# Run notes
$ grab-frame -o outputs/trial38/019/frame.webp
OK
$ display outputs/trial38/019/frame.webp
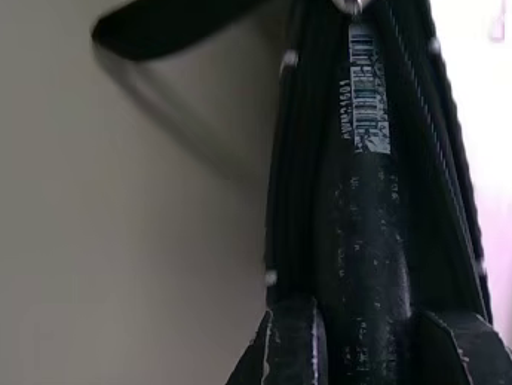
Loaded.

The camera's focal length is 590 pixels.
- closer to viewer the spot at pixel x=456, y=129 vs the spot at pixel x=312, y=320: spot at pixel x=312, y=320
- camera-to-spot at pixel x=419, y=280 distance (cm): 9.8
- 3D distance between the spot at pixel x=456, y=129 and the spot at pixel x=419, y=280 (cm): 3.0
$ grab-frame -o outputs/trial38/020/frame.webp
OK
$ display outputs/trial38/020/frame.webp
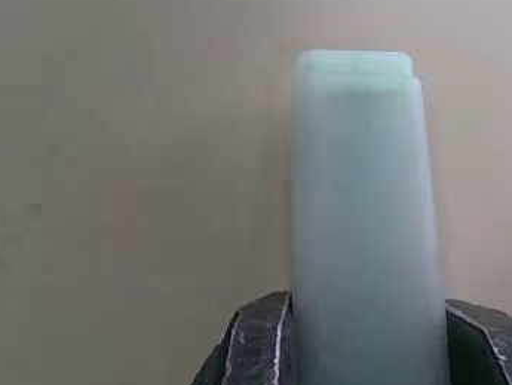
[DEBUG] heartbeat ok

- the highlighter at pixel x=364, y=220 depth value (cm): 9.4
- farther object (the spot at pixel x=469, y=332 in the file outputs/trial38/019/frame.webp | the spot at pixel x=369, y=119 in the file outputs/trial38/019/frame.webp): spot at pixel x=369, y=119 in the file outputs/trial38/019/frame.webp
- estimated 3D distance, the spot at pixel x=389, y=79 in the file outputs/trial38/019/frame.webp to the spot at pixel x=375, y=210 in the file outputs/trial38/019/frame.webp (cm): 2.5
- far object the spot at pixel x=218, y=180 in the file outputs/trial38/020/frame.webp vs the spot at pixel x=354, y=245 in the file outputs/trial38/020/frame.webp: spot at pixel x=218, y=180 in the file outputs/trial38/020/frame.webp
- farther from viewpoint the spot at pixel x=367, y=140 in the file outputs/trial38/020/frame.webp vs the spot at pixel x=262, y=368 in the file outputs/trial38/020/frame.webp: spot at pixel x=367, y=140 in the file outputs/trial38/020/frame.webp
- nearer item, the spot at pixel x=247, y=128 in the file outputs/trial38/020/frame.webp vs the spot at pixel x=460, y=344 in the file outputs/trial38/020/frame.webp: spot at pixel x=460, y=344 in the file outputs/trial38/020/frame.webp
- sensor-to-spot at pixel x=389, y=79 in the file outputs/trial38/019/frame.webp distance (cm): 10.6
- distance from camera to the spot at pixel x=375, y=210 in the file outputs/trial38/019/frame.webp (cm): 9.6
